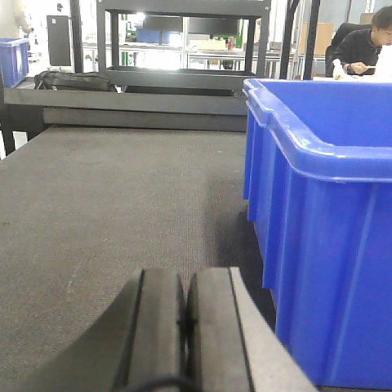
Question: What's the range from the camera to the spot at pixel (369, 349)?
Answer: 28.5 cm.

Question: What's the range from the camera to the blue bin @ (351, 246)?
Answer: 25.1 cm.

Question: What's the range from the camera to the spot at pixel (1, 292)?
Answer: 37.8 cm.

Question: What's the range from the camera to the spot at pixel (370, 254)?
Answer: 25.3 cm.

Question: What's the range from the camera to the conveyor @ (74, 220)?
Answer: 52.4 cm.

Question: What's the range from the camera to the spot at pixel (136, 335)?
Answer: 8.0 cm.

